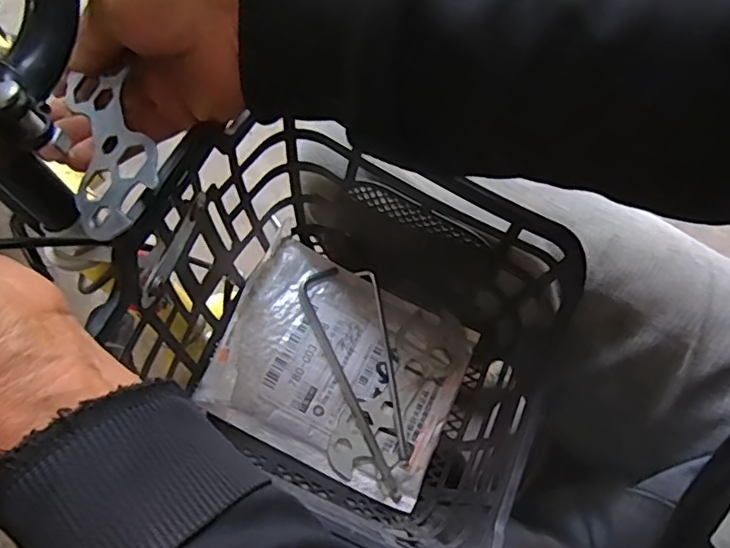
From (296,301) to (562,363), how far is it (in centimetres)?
17.4

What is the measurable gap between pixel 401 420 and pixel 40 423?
232 mm

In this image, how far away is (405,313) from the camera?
0.404 meters

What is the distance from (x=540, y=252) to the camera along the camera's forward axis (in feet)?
1.054

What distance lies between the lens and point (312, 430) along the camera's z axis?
14.34 inches

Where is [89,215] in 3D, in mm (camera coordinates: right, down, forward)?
(-118, -25, 250)

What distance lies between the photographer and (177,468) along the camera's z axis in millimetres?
194

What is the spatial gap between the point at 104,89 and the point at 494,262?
228 mm

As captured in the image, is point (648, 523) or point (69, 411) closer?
point (69, 411)

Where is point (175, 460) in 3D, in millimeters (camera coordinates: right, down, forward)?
(-64, 63, 195)

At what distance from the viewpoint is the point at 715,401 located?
0.338 meters

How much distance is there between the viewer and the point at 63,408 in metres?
0.186

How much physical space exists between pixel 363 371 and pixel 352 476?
0.065m

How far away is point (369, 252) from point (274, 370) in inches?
4.03

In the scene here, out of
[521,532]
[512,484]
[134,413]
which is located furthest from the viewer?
[521,532]

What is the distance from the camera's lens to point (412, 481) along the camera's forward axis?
35.7 centimetres

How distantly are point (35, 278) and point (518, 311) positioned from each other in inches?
10.35

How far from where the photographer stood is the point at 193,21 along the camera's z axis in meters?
0.236

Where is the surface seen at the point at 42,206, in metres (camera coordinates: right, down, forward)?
(-0.157, -0.033, 0.284)

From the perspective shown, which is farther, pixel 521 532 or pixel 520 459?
pixel 521 532

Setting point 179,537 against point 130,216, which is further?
point 130,216

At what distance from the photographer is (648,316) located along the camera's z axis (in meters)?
0.337

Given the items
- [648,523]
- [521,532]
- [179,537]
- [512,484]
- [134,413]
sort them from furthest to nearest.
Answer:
[521,532] → [648,523] → [512,484] → [134,413] → [179,537]
